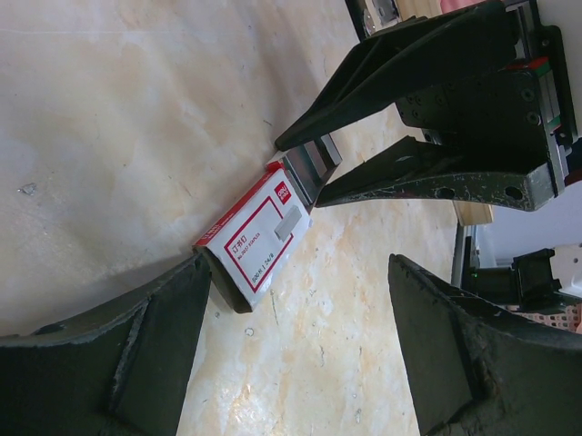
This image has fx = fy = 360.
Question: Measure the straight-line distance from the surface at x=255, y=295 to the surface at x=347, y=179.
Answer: About 98 millimetres, straight-line.

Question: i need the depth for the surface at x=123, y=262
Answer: About 126 millimetres.

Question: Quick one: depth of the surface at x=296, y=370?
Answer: 198 millimetres.

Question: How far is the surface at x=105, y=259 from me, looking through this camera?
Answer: 121 millimetres or so.

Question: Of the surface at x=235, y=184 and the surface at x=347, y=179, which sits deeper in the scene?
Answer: The surface at x=347, y=179 sits farther back.

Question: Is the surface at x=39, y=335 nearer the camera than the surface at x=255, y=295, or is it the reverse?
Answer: The surface at x=39, y=335 is nearer.

